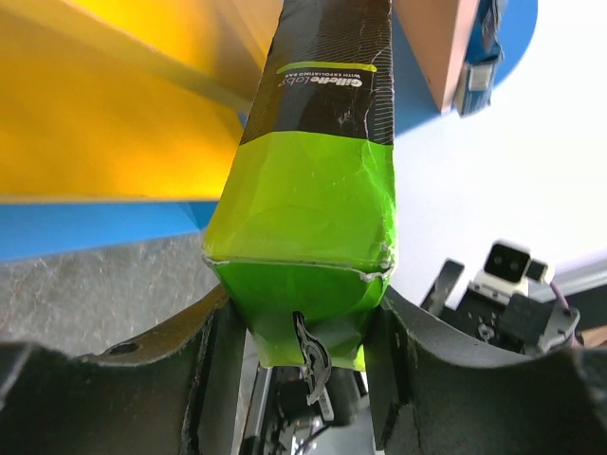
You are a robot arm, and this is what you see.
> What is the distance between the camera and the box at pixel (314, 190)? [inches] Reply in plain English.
Relative to the camera, the box at pixel (314, 190) sits at a depth of 3.9 inches.
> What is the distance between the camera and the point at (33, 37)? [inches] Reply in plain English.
Relative to the camera, the point at (33, 37) sits at a depth of 10.0 inches.
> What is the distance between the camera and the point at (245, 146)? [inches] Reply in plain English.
Relative to the camera, the point at (245, 146) sits at a depth of 4.4 inches.
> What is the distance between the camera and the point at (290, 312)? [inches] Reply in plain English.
Relative to the camera, the point at (290, 312) sits at a depth of 4.1 inches.
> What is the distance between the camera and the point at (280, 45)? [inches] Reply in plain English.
Relative to the camera, the point at (280, 45) sits at a depth of 5.2 inches.
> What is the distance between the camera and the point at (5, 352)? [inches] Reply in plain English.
Relative to the camera, the point at (5, 352) sits at a depth of 1.3 inches.
